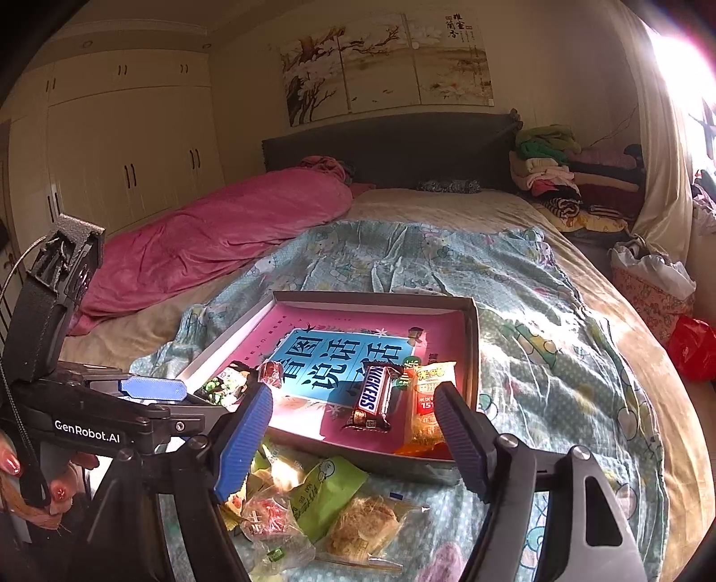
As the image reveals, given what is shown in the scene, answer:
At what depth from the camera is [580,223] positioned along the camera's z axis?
104.5 cm

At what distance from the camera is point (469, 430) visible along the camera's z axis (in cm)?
8.0

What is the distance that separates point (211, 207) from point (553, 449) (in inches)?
36.93

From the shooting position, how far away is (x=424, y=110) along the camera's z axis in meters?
1.682

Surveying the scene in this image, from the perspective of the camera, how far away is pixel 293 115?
2.028 meters

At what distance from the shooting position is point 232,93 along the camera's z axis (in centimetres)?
199.8

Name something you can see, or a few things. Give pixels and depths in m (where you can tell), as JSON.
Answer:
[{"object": "clear-wrapped pastry", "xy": [363, 524]}, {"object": "orange packet", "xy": [428, 403]}, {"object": "crumpled teal cartoon blanket", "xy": [515, 287], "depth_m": 0.409}, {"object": "shallow box", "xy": [470, 354]}, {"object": "green packet", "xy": [327, 488], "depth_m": 0.163}, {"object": "pink quilt", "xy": [215, 233], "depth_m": 0.681}]

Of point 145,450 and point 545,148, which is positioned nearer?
point 145,450

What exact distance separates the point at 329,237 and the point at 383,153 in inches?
60.77

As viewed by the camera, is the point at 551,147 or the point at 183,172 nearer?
the point at 551,147

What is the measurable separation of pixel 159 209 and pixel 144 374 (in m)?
2.398

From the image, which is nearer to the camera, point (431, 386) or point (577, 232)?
point (431, 386)

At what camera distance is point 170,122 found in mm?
1726

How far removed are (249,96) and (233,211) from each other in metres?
2.360

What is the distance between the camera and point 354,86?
1.741 meters

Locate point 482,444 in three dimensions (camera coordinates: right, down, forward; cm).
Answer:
(3.9, 4.1, 7.2)

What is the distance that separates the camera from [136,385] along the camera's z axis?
16.1 centimetres

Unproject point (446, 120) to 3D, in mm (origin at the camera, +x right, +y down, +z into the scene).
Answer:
(668, -1408, 1569)
